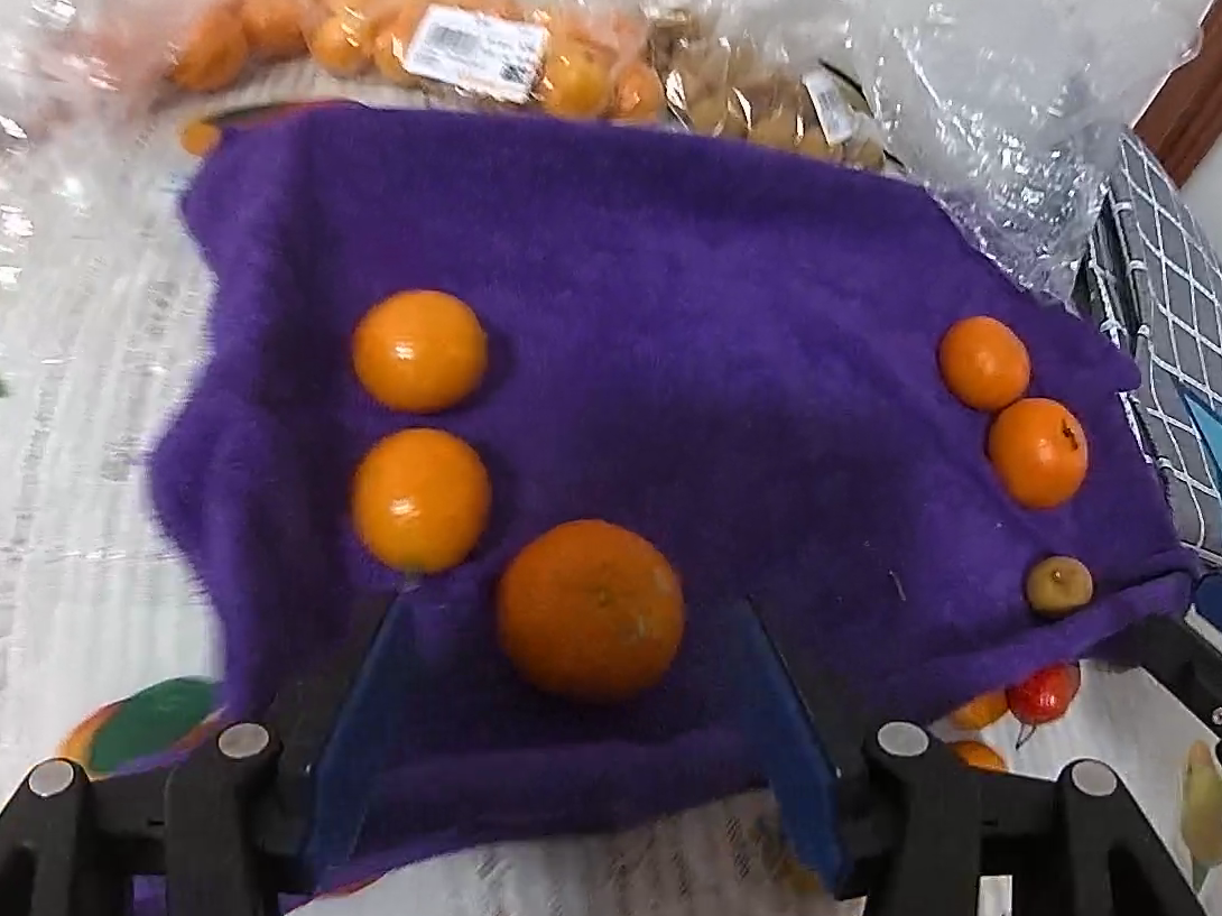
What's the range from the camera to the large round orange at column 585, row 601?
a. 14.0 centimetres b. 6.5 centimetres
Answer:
a.
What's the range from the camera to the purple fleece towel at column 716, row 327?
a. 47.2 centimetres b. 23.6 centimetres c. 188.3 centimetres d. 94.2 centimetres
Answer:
b.
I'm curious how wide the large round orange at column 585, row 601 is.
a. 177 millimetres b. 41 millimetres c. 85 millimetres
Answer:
b.
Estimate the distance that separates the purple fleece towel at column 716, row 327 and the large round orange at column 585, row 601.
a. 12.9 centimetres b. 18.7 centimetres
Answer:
a.
